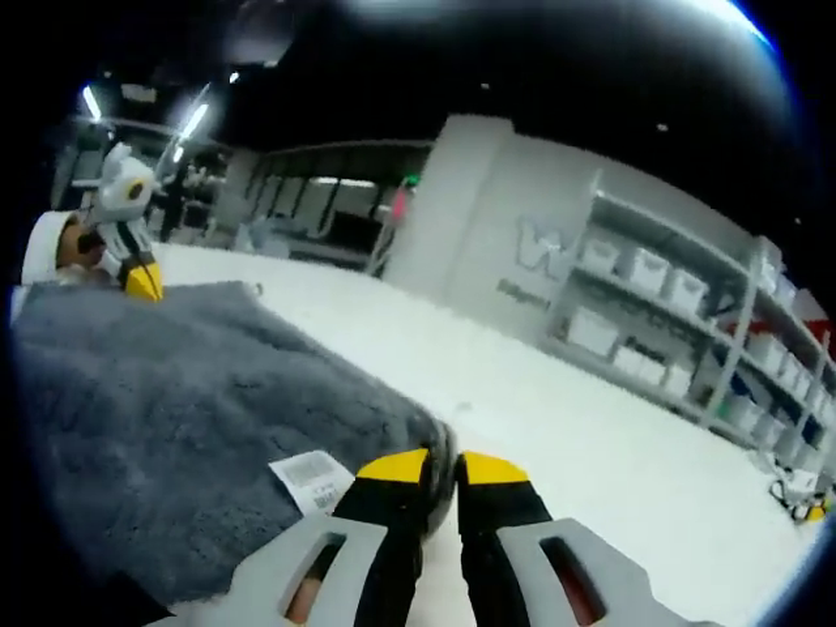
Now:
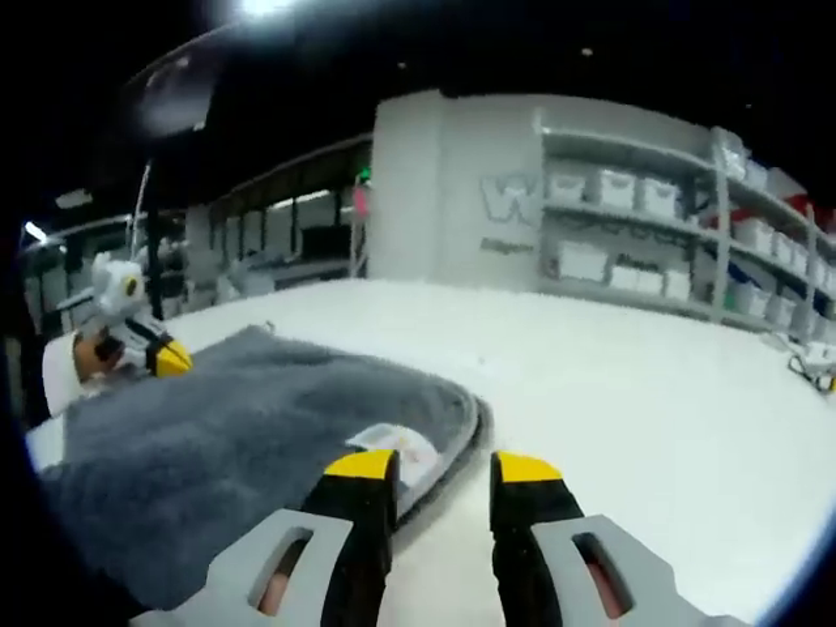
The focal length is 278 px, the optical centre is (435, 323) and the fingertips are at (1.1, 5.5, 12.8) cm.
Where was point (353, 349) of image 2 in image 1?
[332, 346]
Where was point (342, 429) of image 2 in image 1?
[274, 444]
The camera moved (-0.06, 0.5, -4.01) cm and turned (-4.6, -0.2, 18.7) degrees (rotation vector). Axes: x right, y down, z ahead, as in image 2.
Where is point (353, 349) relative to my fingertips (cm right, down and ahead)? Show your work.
In image 1: (332, 346)
Lens distortion: too large to triangulate
Depth: about 35.1 cm
Right of the camera: about -10.7 cm
Down from the camera: about 3.4 cm
From the fingertips = (right, down, depth) - fingertips = (-10.7, 3.4, 35.1) - (1.1, 5.5, 12.8) = (-11.8, -2.1, 22.3) cm
Between the fingers? no
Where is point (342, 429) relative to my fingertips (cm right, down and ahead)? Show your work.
In image 1: (274, 444)
Lens distortion: too large to triangulate
Depth: about 17.5 cm
Right of the camera: about -6.4 cm
Down from the camera: about 7.3 cm
From the fingertips = (right, down, depth) - fingertips = (-6.4, 7.3, 17.5) - (1.1, 5.5, 12.8) = (-7.5, 1.8, 4.7) cm
Between the fingers? no
